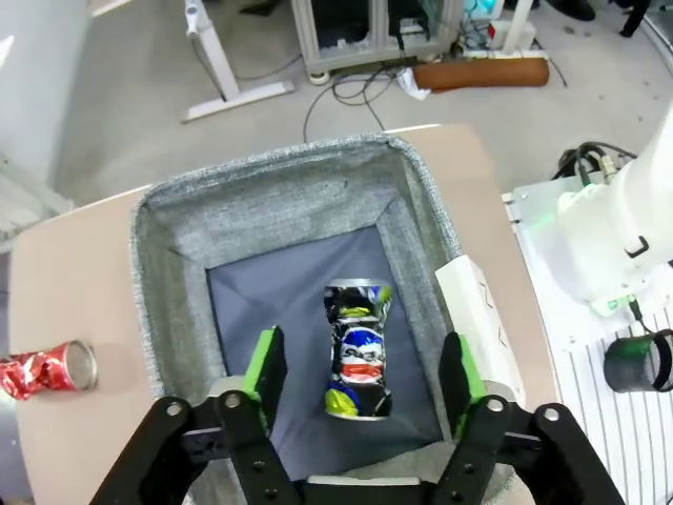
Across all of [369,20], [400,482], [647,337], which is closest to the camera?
[400,482]

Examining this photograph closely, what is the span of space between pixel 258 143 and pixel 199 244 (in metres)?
1.148

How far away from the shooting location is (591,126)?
4.407 ft

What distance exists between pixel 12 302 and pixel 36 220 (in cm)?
145.5

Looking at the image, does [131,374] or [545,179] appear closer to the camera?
[131,374]

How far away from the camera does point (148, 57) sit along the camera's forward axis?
1614 millimetres

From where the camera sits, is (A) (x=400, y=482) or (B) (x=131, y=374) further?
(B) (x=131, y=374)

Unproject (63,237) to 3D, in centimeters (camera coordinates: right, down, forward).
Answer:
(-32.9, -2.5, 37.7)

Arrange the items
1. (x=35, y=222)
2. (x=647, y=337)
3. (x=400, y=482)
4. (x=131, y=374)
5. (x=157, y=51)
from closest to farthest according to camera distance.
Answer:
(x=400, y=482) < (x=131, y=374) < (x=647, y=337) < (x=35, y=222) < (x=157, y=51)

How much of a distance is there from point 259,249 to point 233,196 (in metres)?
0.062

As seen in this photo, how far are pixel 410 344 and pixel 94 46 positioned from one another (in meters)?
2.505

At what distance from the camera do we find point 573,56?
1475 millimetres

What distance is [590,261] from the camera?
1.266ft

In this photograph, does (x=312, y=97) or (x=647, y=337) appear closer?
(x=647, y=337)

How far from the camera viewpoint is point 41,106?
1391 millimetres

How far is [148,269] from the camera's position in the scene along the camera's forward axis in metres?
0.256

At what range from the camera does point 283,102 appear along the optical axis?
142.9cm

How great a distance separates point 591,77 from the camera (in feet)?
4.696

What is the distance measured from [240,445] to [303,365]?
239mm

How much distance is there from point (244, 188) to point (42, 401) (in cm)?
34.3

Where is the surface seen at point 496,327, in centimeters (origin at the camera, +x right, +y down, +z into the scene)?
(11.9, 5.1, 26.2)

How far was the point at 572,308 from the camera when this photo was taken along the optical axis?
445mm

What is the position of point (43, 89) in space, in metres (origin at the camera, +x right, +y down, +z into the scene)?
(-1.511, -0.868, 1.405)
